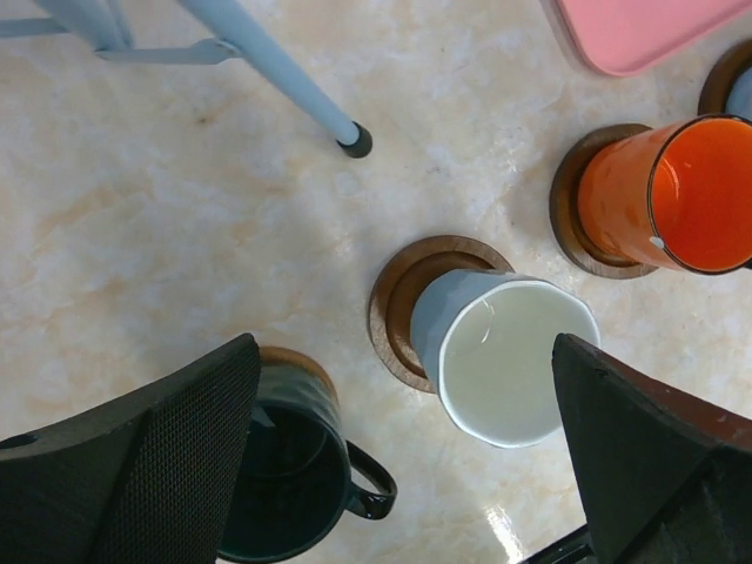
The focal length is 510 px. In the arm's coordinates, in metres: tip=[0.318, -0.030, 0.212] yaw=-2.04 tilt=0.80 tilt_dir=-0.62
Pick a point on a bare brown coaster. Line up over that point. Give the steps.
Bare brown coaster: pixel (443, 253)
Spot straight below the gripper: (362, 286)
Offset right in the picture ≈ 0.054 m
Offset up in the picture ≈ 0.023 m
Picture right, in the arm's axes = (cos(yaw), sin(yaw)) = (cos(-2.04), sin(-2.04)) = (-0.452, -0.892)
Picture up, in the arm's axes = (-sin(yaw), cos(yaw)) = (0.892, -0.452)
Move = offset right × picture right + offset up × picture up = 0.054 × (-0.452, -0.892) + 0.023 × (0.892, -0.452) = (-0.004, -0.059) m
Goal = tip + move = (0.318, -0.030) + (-0.004, -0.059) = (0.314, -0.089) m
Length of the move = √((-0.004)² + (-0.059)²) = 0.059 m
Lined up to begin with (within 0.02 m)? 0.059 ≥ 0.02, so no
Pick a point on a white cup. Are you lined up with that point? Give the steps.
White cup: pixel (491, 316)
Spot straight below the gripper: (362, 286)
Offset right in the picture ≈ 0.059 m
Offset up in the picture ≈ -0.007 m
Picture right, in the arm's axes = (cos(yaw), sin(yaw)) = (cos(-2.04), sin(-2.04)) = (-0.452, -0.892)
Picture up, in the arm's axes = (-sin(yaw), cos(yaw)) = (0.892, -0.452)
Move = offset right × picture right + offset up × picture up = 0.059 × (-0.452, -0.892) + (-0.007) × (0.892, -0.452) = (-0.033, -0.049) m
Goal = tip + move = (0.318, -0.030) + (-0.033, -0.049) = (0.285, -0.079) m
Length of the move = √((-0.033)² + (-0.049)²) = 0.059 m
Lined up (within 0.02 m)? 0.059 ≥ 0.02, so no
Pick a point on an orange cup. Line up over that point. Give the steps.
Orange cup: pixel (682, 193)
Spot straight below the gripper: (362, 286)
Offset right in the picture ≈ 0.213 m
Offset up in the picture ≈ 0.062 m
Picture right, in the arm's axes = (cos(yaw), sin(yaw)) = (cos(-2.04), sin(-2.04)) = (-0.452, -0.892)
Picture up, in the arm's axes = (-sin(yaw), cos(yaw)) = (0.892, -0.452)
Move = offset right × picture right + offset up × picture up = 0.213 × (-0.452, -0.892) + 0.062 × (0.892, -0.452) = (-0.041, -0.218) m
Goal = tip + move = (0.318, -0.030) + (-0.041, -0.218) = (0.277, -0.248) m
Length of the move = √((-0.041)² + (-0.218)²) = 0.222 m
Lined up to begin with (within 0.02 m)? 0.222 ≥ 0.02, so no
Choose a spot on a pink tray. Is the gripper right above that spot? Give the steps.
Pink tray: pixel (626, 32)
Spot straight below the gripper: (362, 286)
Offset right in the picture ≈ 0.184 m
Offset up in the picture ≈ 0.175 m
Picture right, in the arm's axes = (cos(yaw), sin(yaw)) = (cos(-2.04), sin(-2.04)) = (-0.452, -0.892)
Picture up, in the arm's axes = (-sin(yaw), cos(yaw)) = (0.892, -0.452)
Move = offset right × picture right + offset up × picture up = 0.184 × (-0.452, -0.892) + 0.175 × (0.892, -0.452) = (0.073, -0.243) m
Goal = tip + move = (0.318, -0.030) + (0.073, -0.243) = (0.391, -0.273) m
Length of the move = √(0.073² + (-0.243)²) = 0.254 m
Lined up (within 0.02 m)? 0.254 ≥ 0.02, so no
